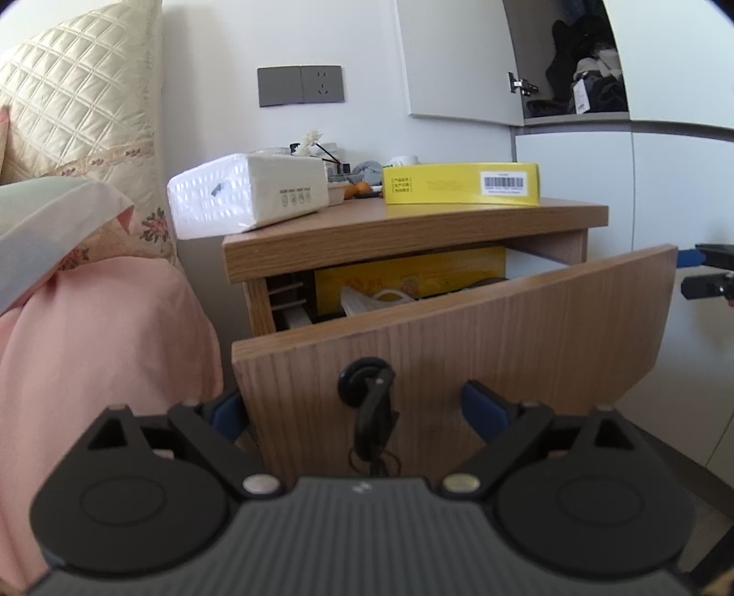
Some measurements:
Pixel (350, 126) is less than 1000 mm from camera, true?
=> yes
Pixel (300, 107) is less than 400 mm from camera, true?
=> no
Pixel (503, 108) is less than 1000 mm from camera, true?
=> yes
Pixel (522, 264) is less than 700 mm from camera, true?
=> yes
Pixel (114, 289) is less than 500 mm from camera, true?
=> yes
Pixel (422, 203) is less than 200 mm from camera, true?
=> no
